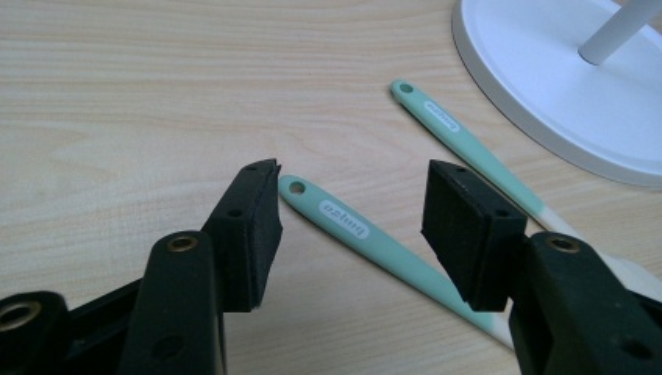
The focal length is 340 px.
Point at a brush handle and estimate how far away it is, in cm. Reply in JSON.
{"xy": [334, 216], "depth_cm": 14.6}
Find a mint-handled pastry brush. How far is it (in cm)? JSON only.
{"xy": [444, 127], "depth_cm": 18.6}
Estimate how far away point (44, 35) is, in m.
0.167
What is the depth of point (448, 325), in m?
0.142
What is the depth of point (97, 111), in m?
0.154
